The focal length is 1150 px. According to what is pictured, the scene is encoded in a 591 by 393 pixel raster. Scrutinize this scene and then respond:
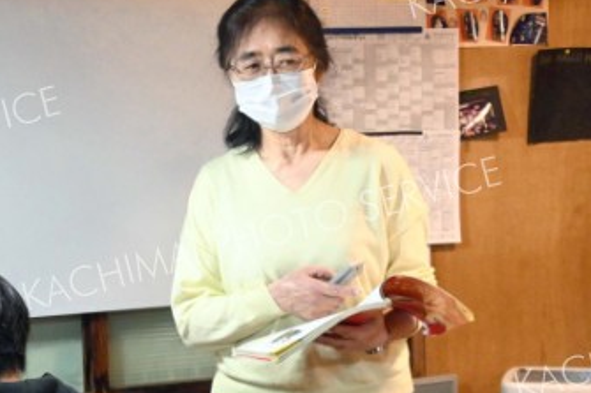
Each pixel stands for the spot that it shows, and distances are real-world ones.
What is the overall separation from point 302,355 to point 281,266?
18 cm

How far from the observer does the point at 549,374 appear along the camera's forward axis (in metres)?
3.56

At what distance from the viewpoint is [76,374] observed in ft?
11.0

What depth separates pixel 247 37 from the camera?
2.39m

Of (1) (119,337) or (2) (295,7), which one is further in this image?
(1) (119,337)

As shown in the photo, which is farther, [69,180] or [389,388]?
[69,180]

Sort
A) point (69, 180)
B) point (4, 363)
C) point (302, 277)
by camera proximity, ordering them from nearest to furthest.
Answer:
point (4, 363) < point (302, 277) < point (69, 180)

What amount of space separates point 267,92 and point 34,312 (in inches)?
47.3

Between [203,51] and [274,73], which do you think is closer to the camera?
[274,73]

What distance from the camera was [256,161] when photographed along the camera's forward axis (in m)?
2.40

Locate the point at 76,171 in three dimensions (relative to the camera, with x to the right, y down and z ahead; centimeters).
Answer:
(-62, -7, 328)

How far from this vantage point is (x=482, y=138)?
12.2 feet

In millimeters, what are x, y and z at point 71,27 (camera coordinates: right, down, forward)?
(-633, -478, 3261)

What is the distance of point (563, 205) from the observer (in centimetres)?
383

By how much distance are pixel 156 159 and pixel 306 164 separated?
3.49 ft

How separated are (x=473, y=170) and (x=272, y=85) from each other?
4.84 ft

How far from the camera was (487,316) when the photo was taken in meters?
3.77

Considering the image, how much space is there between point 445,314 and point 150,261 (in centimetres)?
136

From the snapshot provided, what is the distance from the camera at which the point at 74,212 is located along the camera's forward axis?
10.7 ft

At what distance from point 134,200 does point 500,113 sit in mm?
1228

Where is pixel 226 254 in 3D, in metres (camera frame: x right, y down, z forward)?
(-0.14, 0.12, 2.34)

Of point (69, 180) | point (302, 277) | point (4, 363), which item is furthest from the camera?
point (69, 180)

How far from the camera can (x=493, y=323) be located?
378 centimetres
